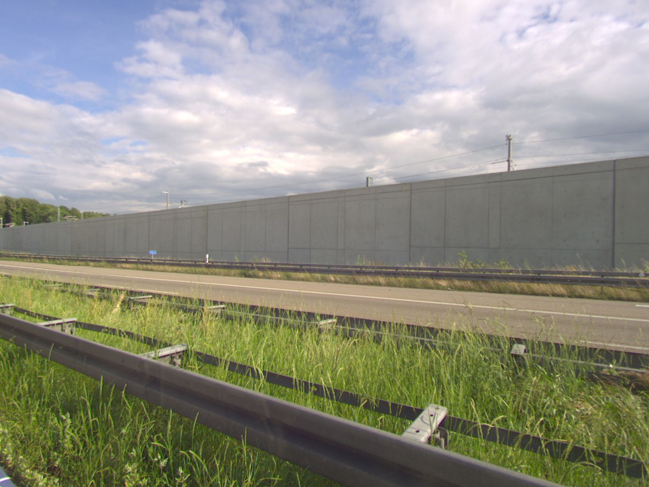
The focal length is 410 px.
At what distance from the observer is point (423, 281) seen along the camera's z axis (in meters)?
19.0

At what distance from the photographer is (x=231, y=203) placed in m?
35.4

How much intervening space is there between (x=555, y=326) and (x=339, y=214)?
67.6ft

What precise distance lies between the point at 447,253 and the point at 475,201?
327 cm

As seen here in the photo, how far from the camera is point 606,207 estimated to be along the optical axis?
20369mm

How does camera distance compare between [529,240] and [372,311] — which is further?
[529,240]

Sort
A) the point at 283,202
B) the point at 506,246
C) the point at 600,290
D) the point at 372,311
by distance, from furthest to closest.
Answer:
1. the point at 283,202
2. the point at 506,246
3. the point at 600,290
4. the point at 372,311

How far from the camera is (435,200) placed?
2507 cm

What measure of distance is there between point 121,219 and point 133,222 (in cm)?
270

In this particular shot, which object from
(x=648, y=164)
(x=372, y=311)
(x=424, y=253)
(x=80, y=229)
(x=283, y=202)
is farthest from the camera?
(x=80, y=229)

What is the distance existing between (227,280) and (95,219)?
37184 mm

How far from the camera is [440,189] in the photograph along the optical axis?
2487 cm

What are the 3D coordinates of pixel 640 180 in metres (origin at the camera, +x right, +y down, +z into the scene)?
(14.23, -2.76, 19.69)

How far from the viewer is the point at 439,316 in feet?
33.5

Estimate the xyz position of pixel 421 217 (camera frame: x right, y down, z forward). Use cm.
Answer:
(590, -156, 2555)

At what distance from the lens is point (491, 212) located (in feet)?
76.3

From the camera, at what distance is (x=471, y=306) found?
1237cm

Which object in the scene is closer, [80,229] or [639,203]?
[639,203]

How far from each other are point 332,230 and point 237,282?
995 cm

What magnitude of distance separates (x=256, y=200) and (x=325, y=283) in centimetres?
1447

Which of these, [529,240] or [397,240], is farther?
[397,240]

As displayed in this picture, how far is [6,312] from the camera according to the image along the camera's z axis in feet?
17.0

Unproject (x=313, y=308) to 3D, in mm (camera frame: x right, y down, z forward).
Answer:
(-312, 1739, 11354)
